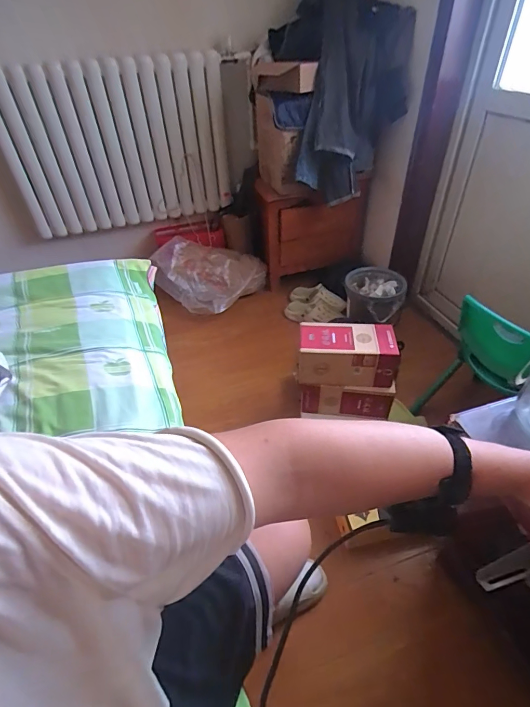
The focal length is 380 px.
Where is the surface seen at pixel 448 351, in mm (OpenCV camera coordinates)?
(722, -7, 1510)

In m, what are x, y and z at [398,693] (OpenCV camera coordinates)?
(0.279, 0.709, 0.802)

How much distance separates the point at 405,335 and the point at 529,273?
489 millimetres

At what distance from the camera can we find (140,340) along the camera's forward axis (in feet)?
3.52

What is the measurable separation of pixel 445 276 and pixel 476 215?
290 mm

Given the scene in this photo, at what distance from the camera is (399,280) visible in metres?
1.54

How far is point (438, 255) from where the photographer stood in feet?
5.51

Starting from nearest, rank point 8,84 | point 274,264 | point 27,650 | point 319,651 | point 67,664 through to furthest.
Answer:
point 27,650 → point 67,664 → point 319,651 → point 8,84 → point 274,264

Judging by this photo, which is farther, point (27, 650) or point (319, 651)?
point (319, 651)

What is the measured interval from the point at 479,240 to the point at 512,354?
0.72 metres

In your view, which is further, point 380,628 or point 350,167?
point 350,167

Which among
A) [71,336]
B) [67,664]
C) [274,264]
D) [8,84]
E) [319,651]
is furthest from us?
[274,264]

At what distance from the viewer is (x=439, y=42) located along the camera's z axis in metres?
1.27

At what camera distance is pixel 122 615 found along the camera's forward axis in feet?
0.85

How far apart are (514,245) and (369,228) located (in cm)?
55.9

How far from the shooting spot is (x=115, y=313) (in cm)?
112.7

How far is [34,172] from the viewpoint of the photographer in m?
1.56

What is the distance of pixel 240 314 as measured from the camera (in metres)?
1.79

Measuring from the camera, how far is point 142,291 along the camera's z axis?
4.098 feet

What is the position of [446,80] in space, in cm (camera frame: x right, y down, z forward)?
(63.8, -96.3, 135.4)

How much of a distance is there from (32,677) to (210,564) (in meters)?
0.12

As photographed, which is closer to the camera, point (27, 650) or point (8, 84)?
point (27, 650)

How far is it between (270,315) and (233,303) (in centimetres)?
18.0
